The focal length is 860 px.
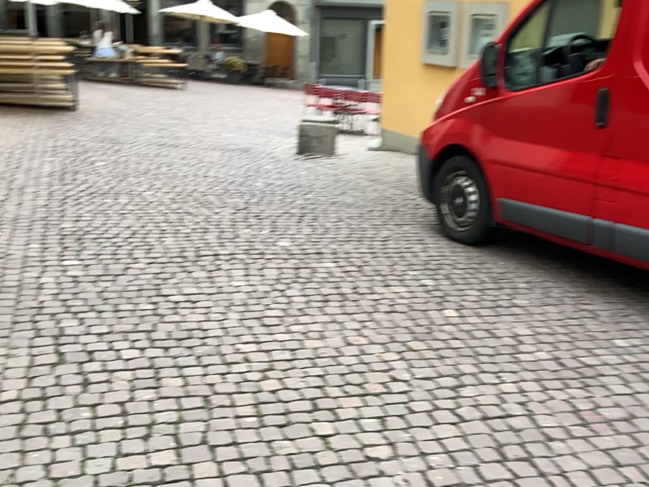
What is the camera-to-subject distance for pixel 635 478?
296cm

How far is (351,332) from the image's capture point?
428 centimetres

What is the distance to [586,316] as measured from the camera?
15.3 ft

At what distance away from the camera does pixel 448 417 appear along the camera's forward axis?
11.1 ft

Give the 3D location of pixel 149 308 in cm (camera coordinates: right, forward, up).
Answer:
(-92, 452, -34)

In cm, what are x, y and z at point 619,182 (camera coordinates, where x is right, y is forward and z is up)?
(157, 458, 32)

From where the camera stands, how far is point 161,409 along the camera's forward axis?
3.38 metres

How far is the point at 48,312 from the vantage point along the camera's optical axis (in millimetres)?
4428

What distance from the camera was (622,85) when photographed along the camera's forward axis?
15.0 ft

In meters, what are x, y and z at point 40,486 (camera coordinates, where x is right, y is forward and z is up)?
(-0.93, 2.80, -0.80)

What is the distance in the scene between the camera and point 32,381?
11.9 ft

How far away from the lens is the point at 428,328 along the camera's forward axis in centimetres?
438

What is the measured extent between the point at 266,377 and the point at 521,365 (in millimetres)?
1197
